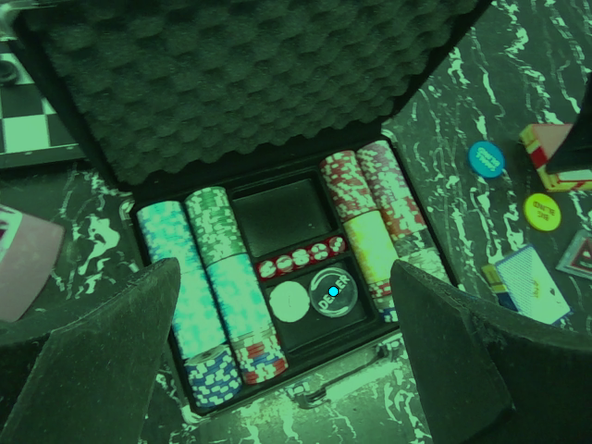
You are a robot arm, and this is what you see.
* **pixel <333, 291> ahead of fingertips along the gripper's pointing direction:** 4.1 in.
